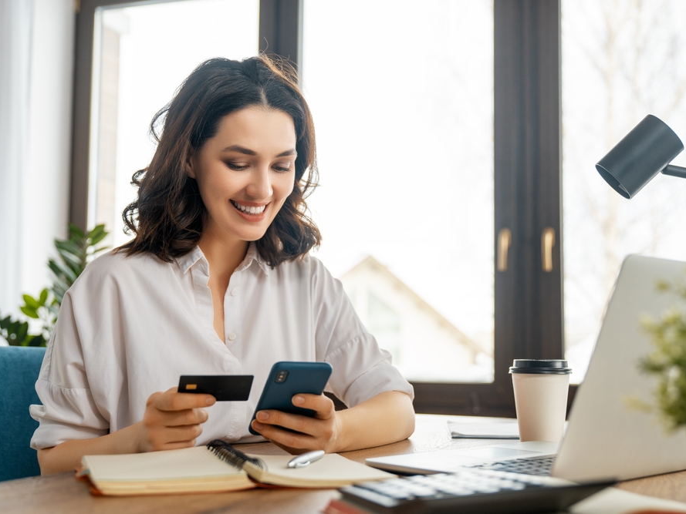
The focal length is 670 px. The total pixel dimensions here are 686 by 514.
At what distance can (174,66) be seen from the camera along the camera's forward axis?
305 cm

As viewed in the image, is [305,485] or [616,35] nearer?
[305,485]

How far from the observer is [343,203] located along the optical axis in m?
2.71

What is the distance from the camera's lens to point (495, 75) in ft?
8.27

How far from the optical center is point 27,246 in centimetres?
293

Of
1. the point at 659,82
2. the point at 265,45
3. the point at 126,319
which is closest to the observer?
the point at 126,319

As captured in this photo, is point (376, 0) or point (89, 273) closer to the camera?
point (89, 273)

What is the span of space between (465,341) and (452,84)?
39.2 inches

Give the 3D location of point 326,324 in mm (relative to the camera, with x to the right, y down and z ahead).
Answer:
(-38, 153, 1525)

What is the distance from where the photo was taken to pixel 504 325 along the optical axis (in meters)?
2.43

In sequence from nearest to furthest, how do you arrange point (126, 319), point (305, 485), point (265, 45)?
point (305, 485), point (126, 319), point (265, 45)

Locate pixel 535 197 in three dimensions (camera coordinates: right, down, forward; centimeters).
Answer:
(70, -22, 246)

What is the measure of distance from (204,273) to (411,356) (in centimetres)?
138

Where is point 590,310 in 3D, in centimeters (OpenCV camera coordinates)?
(88, 19, 238)

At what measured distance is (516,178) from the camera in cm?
248

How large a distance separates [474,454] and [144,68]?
8.63 ft

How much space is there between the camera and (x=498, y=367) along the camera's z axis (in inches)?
95.7

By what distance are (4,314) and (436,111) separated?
191 cm

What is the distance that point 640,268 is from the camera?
2.27 feet

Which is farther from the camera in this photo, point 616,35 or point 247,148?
point 616,35

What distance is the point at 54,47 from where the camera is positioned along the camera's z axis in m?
3.07

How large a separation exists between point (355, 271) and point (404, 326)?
11.6 inches

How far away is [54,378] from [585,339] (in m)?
1.83
